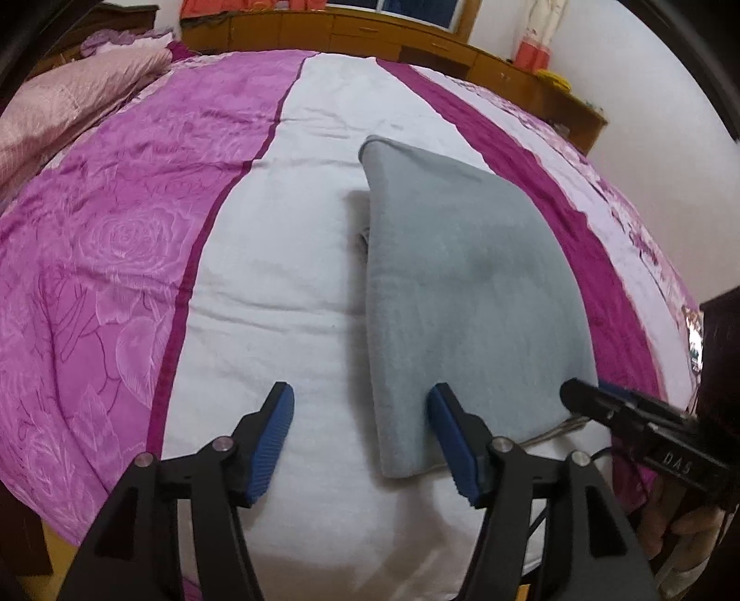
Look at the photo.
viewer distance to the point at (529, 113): 1523 millimeters.
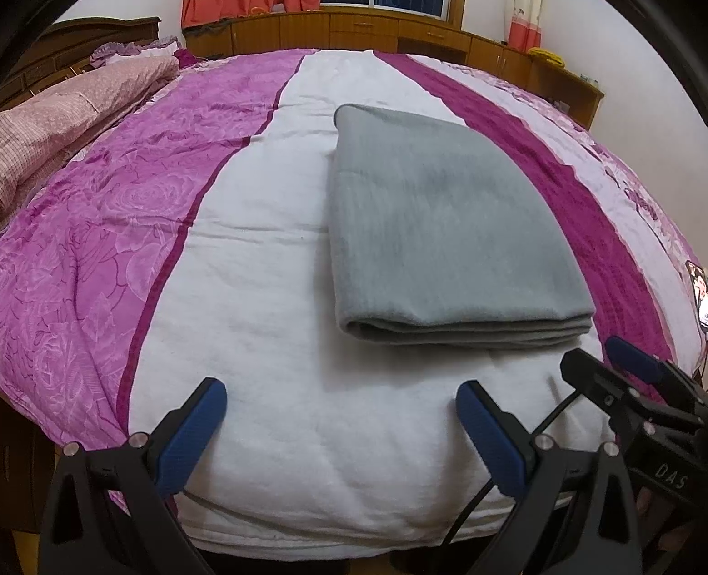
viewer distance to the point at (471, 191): 159 millimeters.
